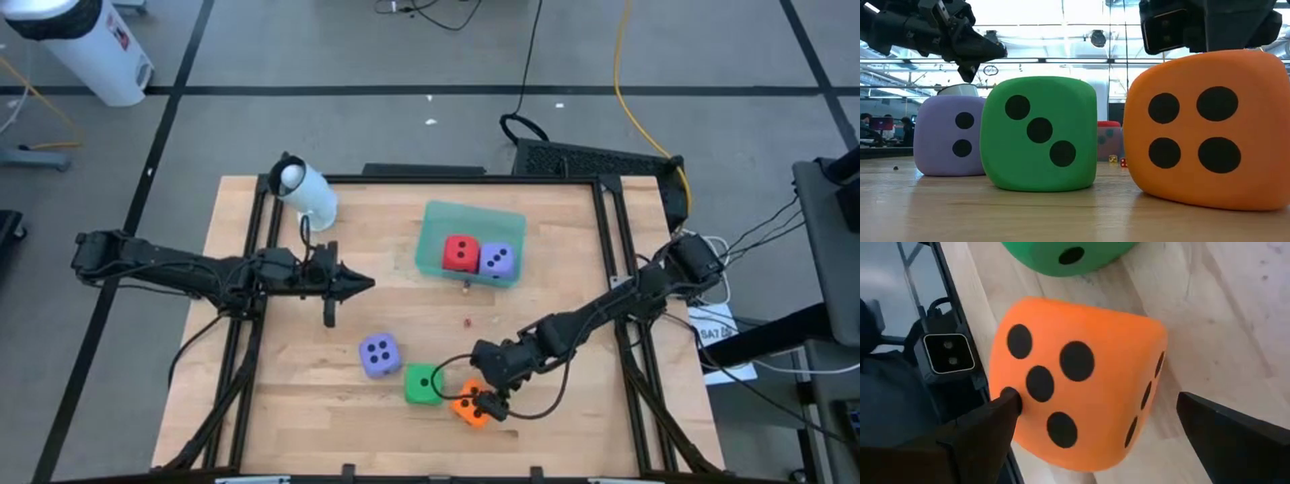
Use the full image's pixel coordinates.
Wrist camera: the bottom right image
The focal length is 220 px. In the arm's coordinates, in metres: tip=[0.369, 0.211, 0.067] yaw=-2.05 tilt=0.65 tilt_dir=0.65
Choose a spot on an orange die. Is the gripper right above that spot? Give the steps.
Orange die: pixel (1075, 382)
Spot straight below the gripper: (1096, 401)
Error right in the picture ~ 0.001 m
Error up in the picture ~ 0.013 m
Picture right, in the arm's axes = (cos(yaw), sin(yaw)) = (cos(-2.05), sin(-2.05)) = (-0.461, -0.887)
Picture up, in the arm's axes = (-sin(yaw), cos(yaw)) = (0.887, -0.461)
Move = error right * picture right + error up * picture up = 0.001 * (-0.461, -0.887) + 0.013 * (0.887, -0.461) = (0.011, -0.007) m
Target = tip + move = (0.369, 0.211) + (0.011, -0.007) = (0.380, 0.204) m
Distance to move = sqrt(0.011**2 + (-0.007)**2) = 0.013 m
Lined up (within 0.02 m)? 0.013 < 0.02, so yes
